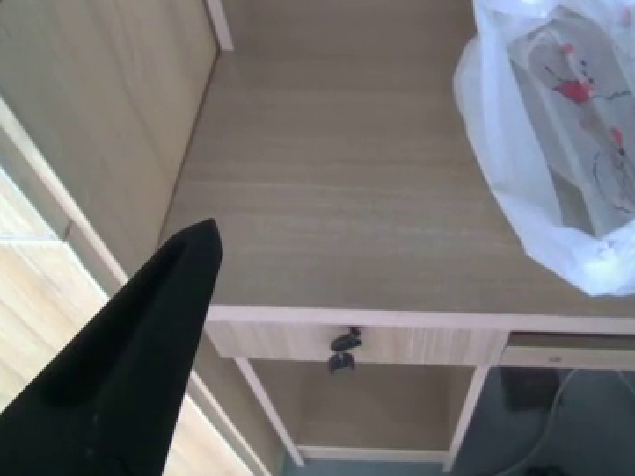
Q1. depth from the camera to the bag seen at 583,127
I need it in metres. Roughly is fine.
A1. About 0.55 metres from the camera.

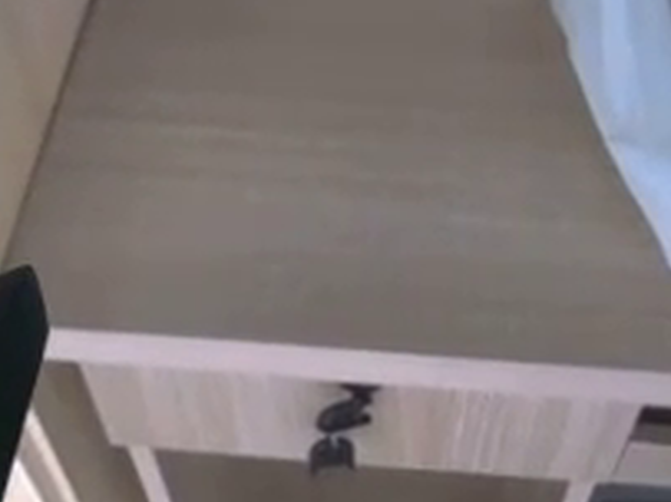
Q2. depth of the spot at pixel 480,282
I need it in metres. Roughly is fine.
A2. About 0.53 metres from the camera.

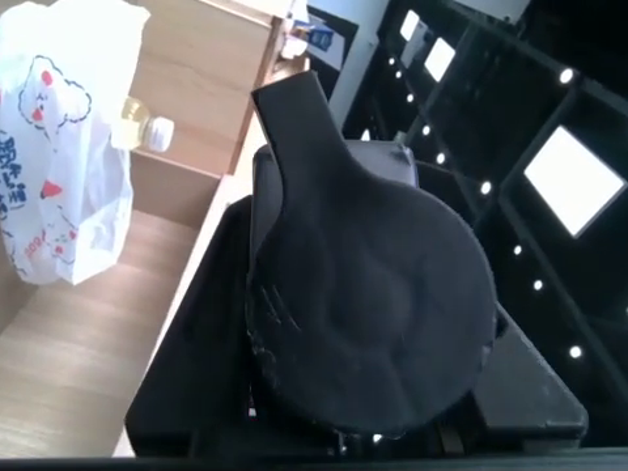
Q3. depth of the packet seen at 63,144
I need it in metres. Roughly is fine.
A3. About 0.41 metres from the camera.

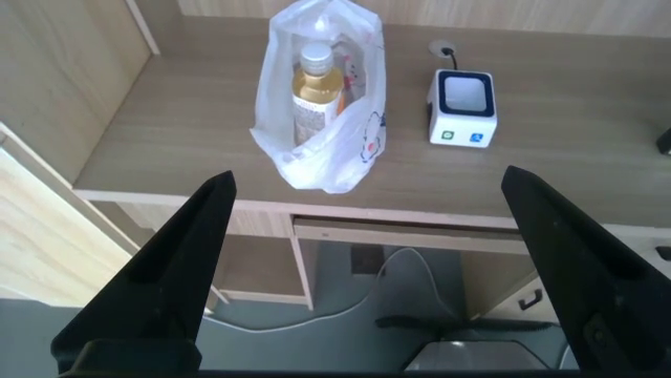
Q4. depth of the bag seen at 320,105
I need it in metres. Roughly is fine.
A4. About 0.44 metres from the camera.

